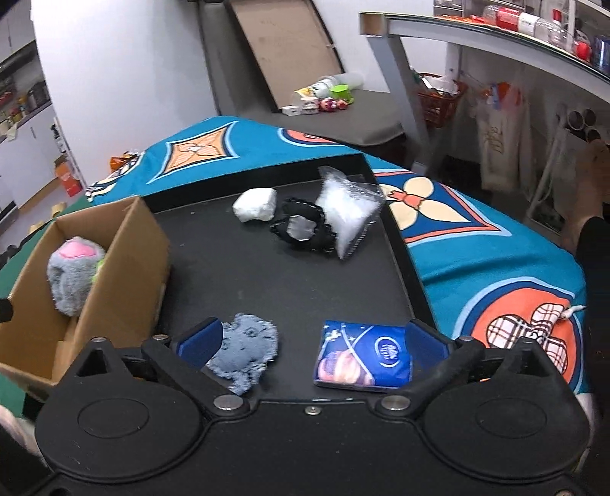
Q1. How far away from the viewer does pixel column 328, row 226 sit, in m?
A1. 0.277 m

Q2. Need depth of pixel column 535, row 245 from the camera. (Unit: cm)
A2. 26.0 cm

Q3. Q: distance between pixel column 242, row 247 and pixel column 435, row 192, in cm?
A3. 25.1 cm

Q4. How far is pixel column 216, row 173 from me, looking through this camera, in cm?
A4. 44.8 cm

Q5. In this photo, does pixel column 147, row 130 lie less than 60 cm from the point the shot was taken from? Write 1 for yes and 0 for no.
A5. 0

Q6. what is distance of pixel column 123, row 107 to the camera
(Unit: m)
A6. 1.105 m

